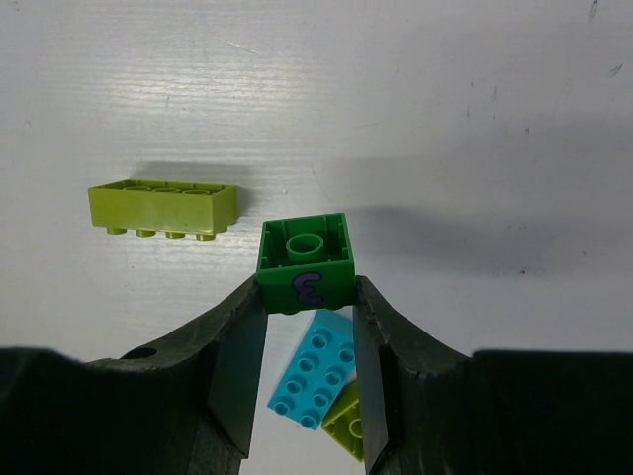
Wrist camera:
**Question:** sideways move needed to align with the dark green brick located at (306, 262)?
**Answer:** 1 mm to the left.

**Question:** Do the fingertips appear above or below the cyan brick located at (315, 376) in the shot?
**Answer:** Above.

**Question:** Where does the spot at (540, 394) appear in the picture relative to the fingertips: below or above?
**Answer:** Below.

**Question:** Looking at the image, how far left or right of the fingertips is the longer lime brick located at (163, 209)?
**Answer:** 71 mm to the left.

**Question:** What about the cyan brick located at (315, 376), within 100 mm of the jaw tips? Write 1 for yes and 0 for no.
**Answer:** 1

